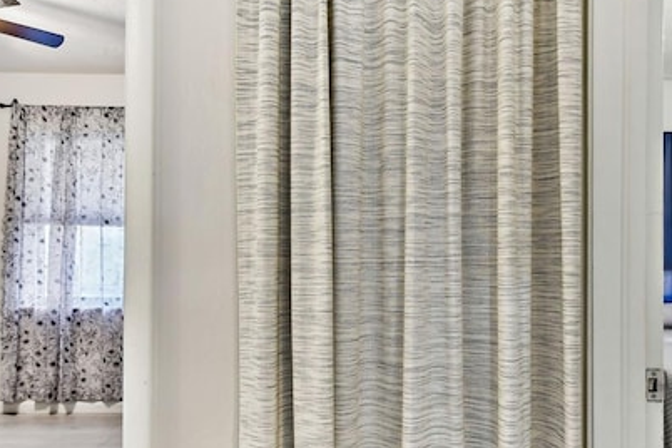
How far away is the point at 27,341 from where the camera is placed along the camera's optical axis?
4.35 metres

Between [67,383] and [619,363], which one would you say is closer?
[619,363]

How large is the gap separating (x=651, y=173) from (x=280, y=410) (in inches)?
34.9

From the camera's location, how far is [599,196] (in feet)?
3.44

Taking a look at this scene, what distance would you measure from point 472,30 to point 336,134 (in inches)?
14.0

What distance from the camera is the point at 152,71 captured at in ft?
3.83

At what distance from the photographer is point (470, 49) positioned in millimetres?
1112

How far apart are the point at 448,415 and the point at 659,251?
540 mm

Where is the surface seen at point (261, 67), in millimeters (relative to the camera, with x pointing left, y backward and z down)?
(141, -1094, -304)

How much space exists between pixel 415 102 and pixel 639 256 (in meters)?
0.55

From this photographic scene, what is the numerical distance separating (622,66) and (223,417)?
109 centimetres

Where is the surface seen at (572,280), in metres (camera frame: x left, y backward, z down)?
(-0.47, -1.02, 0.11)

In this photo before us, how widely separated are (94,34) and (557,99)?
3.37m

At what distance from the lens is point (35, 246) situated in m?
4.39

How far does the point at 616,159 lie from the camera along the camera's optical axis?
3.44 feet

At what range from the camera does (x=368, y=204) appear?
111cm

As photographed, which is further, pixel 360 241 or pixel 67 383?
pixel 67 383

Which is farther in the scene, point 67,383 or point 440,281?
point 67,383

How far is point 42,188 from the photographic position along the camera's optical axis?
4.43 metres

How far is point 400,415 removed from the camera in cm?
109

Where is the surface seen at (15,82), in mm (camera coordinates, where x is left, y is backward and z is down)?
(2459, -4539, -1086)
